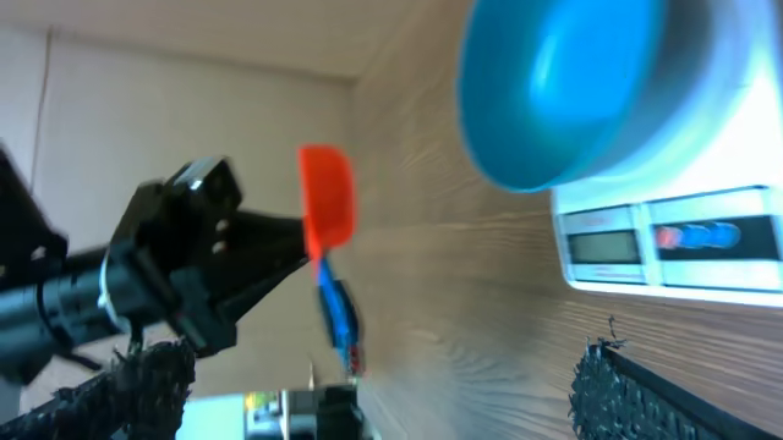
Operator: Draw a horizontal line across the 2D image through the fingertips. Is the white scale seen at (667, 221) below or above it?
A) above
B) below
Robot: A
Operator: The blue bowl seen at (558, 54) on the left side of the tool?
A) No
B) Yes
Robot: A
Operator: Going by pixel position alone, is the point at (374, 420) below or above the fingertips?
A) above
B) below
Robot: B
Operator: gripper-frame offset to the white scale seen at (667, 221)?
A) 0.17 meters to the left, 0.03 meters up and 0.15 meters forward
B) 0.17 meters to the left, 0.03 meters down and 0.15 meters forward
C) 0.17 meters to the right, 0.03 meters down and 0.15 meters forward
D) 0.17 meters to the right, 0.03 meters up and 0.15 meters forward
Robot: C
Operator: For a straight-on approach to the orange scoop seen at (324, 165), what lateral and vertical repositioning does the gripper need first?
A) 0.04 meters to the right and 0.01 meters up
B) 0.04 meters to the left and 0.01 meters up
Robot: B
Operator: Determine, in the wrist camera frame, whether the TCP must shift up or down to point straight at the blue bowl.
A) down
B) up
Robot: B
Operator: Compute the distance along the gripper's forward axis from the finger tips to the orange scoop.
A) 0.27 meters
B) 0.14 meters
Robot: B
